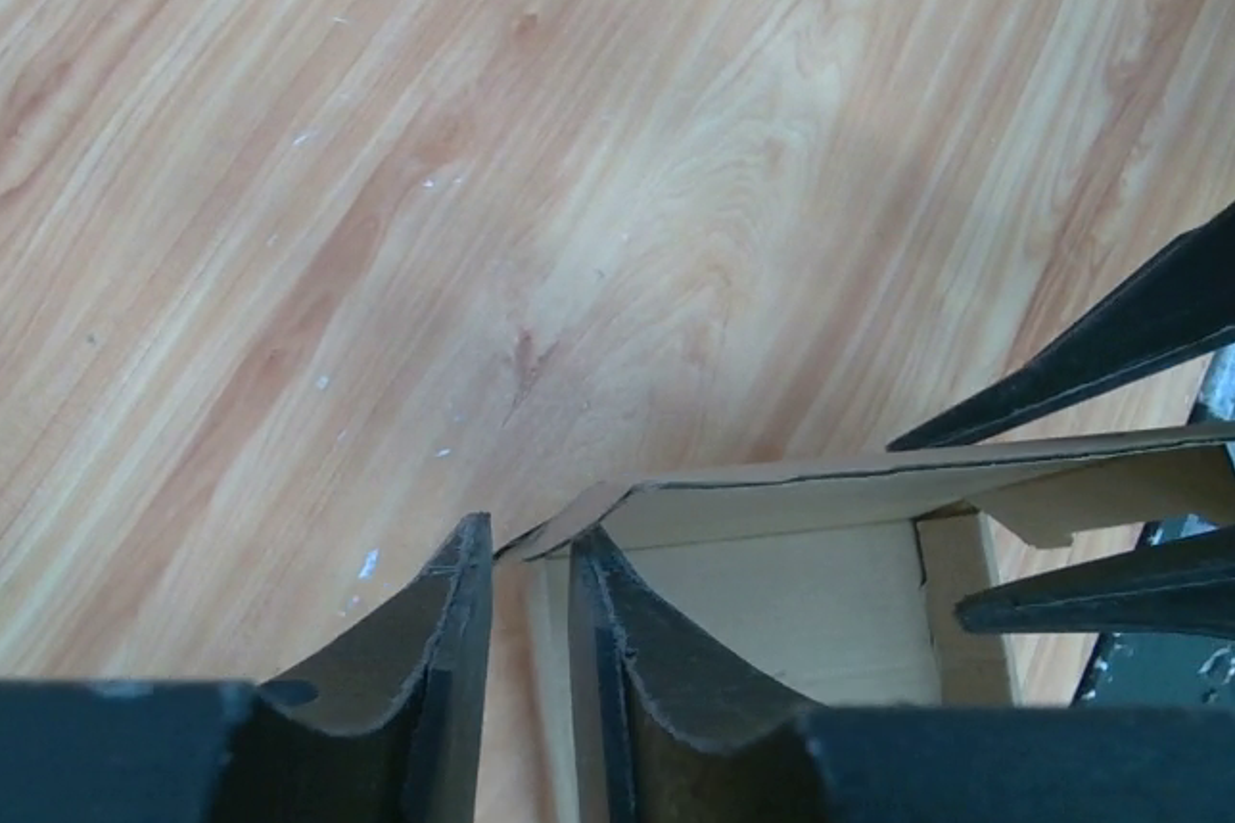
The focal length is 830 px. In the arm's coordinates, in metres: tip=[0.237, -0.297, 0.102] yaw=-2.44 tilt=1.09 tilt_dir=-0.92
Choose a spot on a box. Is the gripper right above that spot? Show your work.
Box: pixel (817, 559)
Going straight down, the gripper lands at: (492, 558)
Error right in the image ≈ 0.098 m
Error up in the image ≈ 0.002 m
Image right, in the arm's axes = (cos(yaw), sin(yaw)) = (cos(-2.44), sin(-2.44)) = (-0.764, -0.645)
Image up, in the arm's axes = (-sin(yaw), cos(yaw)) = (0.645, -0.764)
Move = error right × image right + error up × image up = 0.098 × (-0.764, -0.645) + 0.002 × (0.645, -0.764) = (-0.074, -0.065) m
Goal = tip + move = (0.237, -0.297) + (-0.074, -0.065) = (0.163, -0.362) m
Length of the move = √((-0.074)² + (-0.065)²) = 0.098 m
Lined up (within 0.02 m)? 0.098 ≥ 0.02, so no
